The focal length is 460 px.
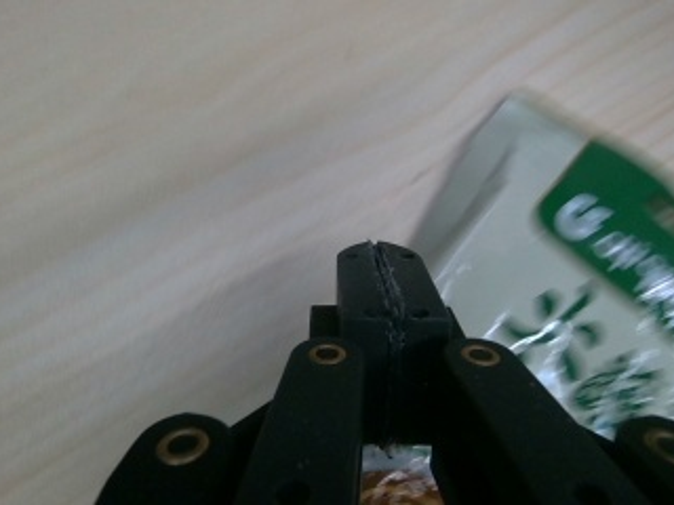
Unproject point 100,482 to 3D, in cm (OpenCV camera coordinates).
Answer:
(-6.2, 6.1, 11.9)

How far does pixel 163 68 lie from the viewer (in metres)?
0.16

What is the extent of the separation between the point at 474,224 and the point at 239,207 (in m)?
0.07

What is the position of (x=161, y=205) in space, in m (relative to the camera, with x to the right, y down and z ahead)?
(-0.055, -0.015, 0.143)

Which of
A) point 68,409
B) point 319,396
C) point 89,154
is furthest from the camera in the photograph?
point 89,154

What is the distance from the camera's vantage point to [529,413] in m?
0.06

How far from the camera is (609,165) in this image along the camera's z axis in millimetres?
139

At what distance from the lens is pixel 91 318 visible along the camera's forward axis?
0.432 feet

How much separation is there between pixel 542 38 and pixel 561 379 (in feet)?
0.39

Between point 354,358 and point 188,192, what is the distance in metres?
0.10

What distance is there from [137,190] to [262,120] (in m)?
0.05

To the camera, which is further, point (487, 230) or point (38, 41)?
point (38, 41)

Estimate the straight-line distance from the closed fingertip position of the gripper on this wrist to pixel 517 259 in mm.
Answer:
43

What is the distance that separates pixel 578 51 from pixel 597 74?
0.01 m

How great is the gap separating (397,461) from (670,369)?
88 mm

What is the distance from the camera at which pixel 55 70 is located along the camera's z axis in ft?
0.52

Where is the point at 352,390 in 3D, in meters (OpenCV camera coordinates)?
(0.002, 0.019, 0.063)

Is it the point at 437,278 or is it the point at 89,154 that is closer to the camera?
the point at 437,278

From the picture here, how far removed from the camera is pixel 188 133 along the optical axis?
15.1 cm

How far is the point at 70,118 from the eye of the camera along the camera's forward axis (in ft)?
0.50

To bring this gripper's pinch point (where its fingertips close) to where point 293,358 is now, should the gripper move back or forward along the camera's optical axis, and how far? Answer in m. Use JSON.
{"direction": "back", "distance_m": 0.043}

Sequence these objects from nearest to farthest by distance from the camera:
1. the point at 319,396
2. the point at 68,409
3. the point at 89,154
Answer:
the point at 319,396 → the point at 68,409 → the point at 89,154

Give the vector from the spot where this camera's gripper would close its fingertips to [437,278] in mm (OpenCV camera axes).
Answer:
(18, 0, 11)

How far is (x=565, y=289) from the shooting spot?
4.99 inches

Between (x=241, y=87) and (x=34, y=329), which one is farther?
(x=241, y=87)

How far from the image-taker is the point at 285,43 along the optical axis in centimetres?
16.2

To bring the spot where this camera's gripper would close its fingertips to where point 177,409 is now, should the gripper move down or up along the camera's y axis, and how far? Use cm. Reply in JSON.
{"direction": "down", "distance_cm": 3.6}
